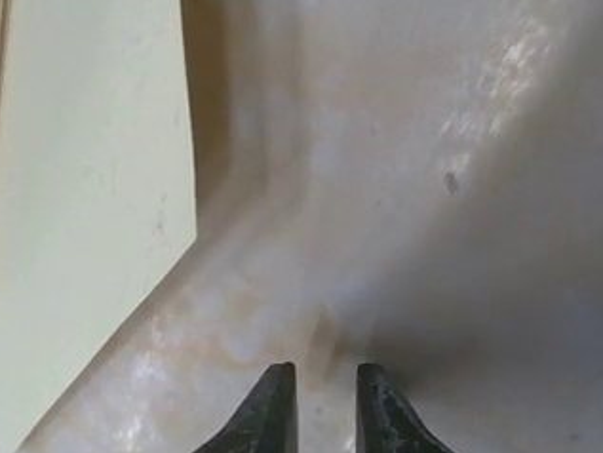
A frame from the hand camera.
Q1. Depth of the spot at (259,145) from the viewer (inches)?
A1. 5.6in

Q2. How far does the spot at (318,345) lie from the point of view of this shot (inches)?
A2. 6.0in

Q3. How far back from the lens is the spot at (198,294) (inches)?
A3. 6.4in

